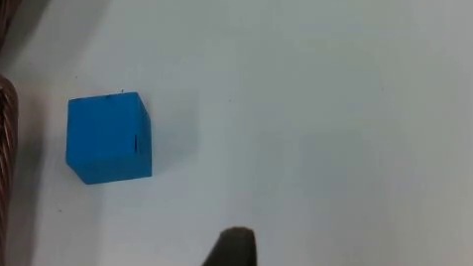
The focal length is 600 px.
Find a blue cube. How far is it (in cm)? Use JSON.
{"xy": [110, 137], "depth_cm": 43.1}
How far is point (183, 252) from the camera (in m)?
0.443
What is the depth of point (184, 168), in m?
0.473
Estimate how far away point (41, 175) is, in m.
0.474
